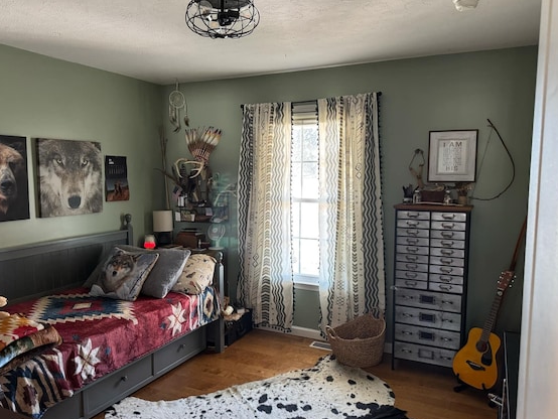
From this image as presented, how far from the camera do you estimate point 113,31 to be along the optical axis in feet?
9.31

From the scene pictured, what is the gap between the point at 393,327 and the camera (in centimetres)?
348

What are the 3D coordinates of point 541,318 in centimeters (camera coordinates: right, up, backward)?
(38, -16, -63)

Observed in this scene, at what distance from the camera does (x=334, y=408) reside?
2.89 meters

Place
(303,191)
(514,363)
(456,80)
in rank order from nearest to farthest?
(514,363) → (456,80) → (303,191)

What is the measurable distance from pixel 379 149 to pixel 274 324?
1939 millimetres

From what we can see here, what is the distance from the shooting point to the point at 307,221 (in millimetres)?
4146

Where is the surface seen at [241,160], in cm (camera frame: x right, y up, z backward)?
(-37, 48, -426)

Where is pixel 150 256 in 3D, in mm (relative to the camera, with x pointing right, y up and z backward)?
(-1061, -387, -3546)

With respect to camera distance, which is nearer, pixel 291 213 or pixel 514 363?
pixel 514 363

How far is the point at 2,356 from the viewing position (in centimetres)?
219

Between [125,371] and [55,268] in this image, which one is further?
[55,268]

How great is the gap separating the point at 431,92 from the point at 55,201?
3.20m

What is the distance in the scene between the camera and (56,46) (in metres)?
3.18

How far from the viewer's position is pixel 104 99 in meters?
3.97

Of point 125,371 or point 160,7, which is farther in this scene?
point 125,371

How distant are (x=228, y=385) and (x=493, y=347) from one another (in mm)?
1922

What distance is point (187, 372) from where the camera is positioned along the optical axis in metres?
3.40

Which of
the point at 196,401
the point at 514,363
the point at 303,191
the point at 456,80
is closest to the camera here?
the point at 514,363

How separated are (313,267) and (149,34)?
8.04 ft

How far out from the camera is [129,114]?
426 cm

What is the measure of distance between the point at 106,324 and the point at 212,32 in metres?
1.96

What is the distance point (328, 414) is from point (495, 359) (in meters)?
1.25
